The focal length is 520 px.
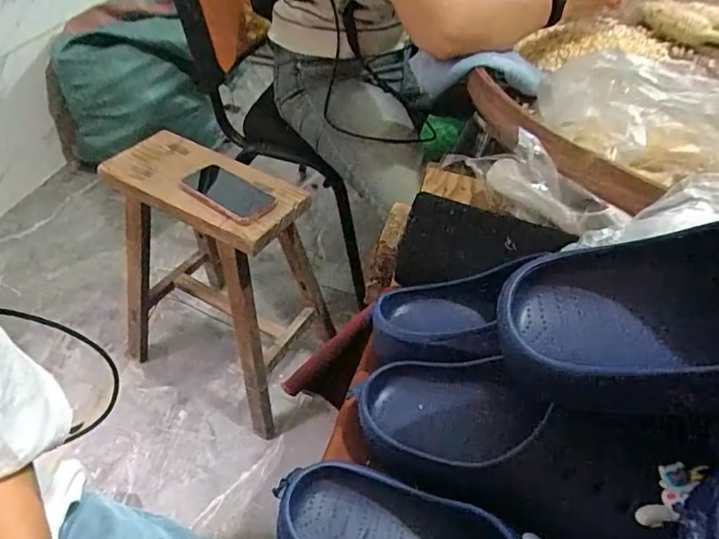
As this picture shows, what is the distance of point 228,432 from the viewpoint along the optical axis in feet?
3.71

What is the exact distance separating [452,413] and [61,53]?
71.98 inches

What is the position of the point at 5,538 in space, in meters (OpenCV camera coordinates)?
(-0.194, 0.148, 0.281)

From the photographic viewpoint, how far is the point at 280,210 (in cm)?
87.3

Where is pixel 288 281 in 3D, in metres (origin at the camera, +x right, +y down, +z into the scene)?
(-0.206, 0.036, 1.490)

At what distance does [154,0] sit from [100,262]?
3.438 ft

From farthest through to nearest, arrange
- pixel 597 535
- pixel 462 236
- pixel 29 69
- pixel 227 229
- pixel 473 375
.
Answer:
1. pixel 29 69
2. pixel 227 229
3. pixel 462 236
4. pixel 473 375
5. pixel 597 535

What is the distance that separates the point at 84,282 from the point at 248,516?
0.84m

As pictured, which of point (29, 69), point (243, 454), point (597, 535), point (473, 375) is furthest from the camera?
point (29, 69)

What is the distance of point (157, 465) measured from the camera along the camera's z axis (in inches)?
41.85

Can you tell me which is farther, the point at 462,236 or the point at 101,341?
the point at 101,341

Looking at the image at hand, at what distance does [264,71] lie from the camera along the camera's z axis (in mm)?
2483

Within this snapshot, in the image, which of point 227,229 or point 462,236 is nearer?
point 462,236

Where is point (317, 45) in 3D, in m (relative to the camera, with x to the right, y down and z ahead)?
(-0.088, -0.475, 1.098)

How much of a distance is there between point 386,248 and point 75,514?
42.3 cm

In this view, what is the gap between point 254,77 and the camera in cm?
252.9

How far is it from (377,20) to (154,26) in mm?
1094

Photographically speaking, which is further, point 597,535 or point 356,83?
point 356,83

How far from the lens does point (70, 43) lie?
1.71 meters

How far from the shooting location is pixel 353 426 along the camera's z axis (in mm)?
427

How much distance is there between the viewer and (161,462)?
1.07m

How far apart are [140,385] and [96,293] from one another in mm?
373

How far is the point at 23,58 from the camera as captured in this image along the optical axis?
1.68m
